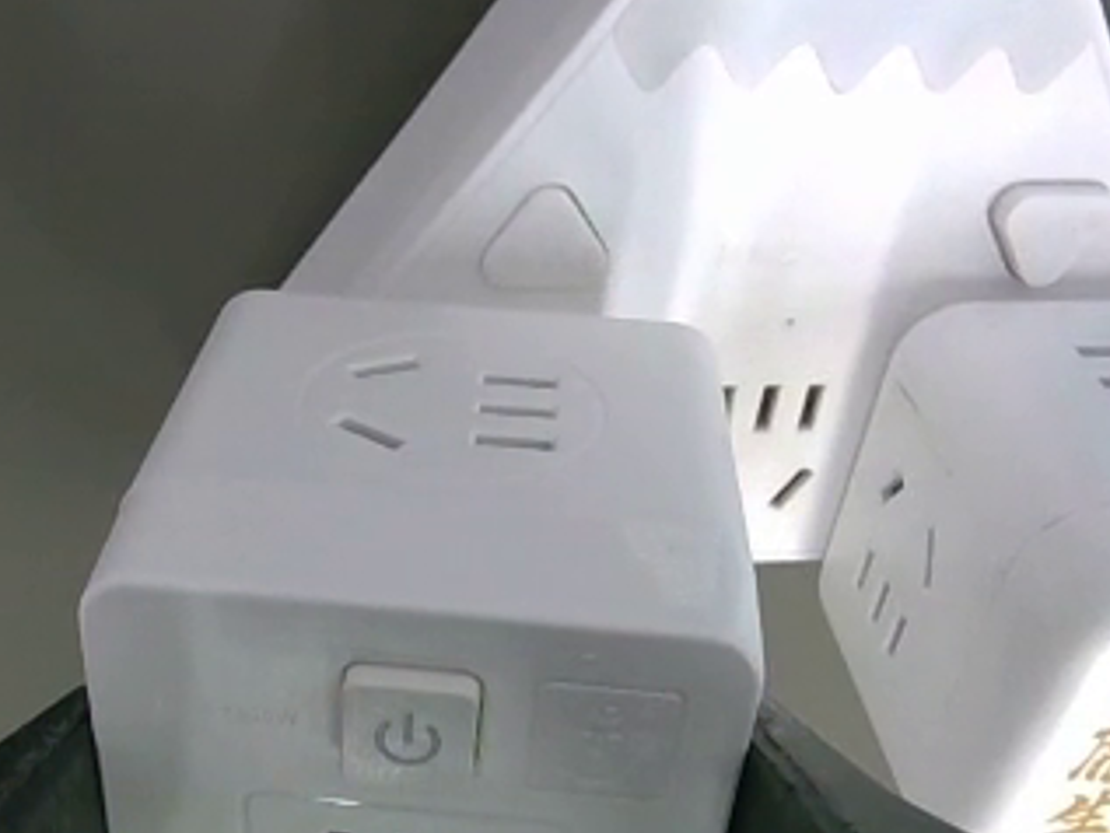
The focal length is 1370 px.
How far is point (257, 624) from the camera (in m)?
0.115
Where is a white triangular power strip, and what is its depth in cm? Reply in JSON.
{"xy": [786, 103], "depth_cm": 16.2}
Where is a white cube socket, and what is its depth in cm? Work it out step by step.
Pixel: (421, 610)
Endpoints: (86, 643), (755, 702)
Apparent size = √((755 - 86)² + (702 - 643)²) = 672 px
Actual size ≈ 5.7 cm
Distance = focal length · actual size / apparent size = 1370 · 5.7 / 672 = 11.6 cm
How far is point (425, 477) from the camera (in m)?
0.127
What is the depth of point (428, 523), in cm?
12.1
